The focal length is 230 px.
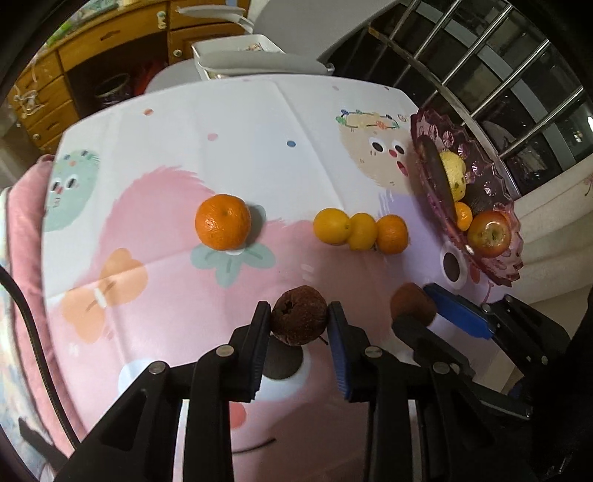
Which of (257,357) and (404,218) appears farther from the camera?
(404,218)

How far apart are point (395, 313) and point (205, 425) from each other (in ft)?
0.38

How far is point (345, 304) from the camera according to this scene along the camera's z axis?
0.20 meters

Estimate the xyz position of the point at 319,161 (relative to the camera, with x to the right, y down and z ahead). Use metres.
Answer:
(0.028, -0.102, 0.244)

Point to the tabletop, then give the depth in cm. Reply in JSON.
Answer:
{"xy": [230, 122], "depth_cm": 23.2}

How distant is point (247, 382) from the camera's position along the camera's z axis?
68mm

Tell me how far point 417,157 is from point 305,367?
23.2 centimetres

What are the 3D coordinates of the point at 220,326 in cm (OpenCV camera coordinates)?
(-6.0, 6.0, 17.1)

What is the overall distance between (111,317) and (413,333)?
22.8cm

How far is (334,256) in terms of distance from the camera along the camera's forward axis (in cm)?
21.4

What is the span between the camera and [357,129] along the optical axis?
11.11 inches

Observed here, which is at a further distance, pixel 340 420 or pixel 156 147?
pixel 156 147

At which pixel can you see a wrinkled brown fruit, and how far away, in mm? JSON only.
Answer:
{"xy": [299, 319], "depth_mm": 112}

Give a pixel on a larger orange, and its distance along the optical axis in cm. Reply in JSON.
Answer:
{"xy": [222, 221], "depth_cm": 16.0}

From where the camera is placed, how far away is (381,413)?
4.9cm

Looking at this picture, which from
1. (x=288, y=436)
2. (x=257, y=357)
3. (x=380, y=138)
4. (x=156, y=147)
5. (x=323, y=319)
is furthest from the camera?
(x=380, y=138)

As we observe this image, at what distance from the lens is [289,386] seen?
0.17m

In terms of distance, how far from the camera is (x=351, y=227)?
195 mm

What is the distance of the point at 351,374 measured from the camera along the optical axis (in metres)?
0.07

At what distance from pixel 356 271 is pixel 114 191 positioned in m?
0.26
